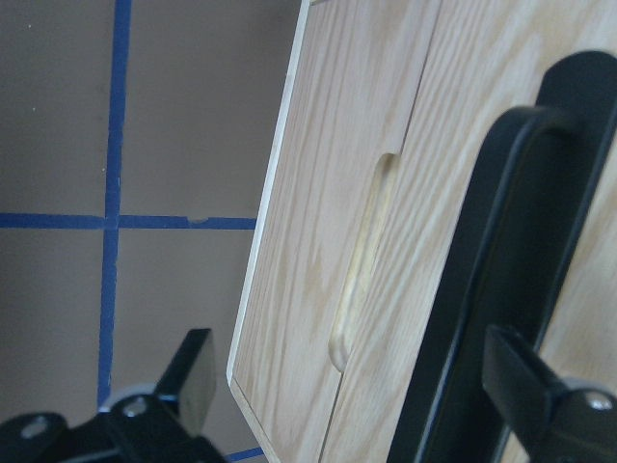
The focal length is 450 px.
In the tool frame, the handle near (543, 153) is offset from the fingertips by 0.06 m to the right, 0.07 m up and 0.01 m back.
